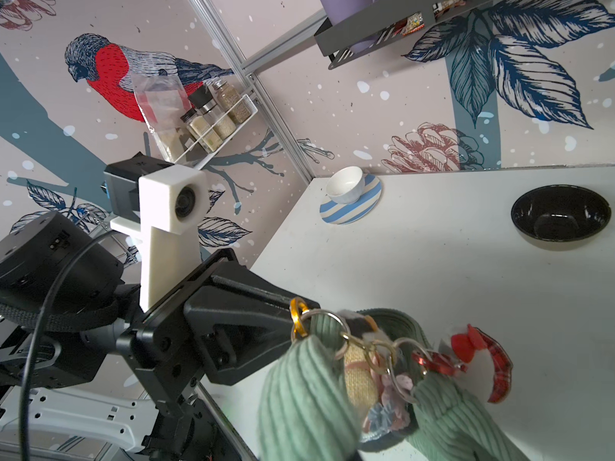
Pixel 364,141 appears at a camera distance of 792 mm.
The camera is separated from pixel 164,333 by 150 mm.
The camera is separated from pixel 19,257 by 156 mm.
Measured from the camera, pixel 155,169 is 147 mm away.
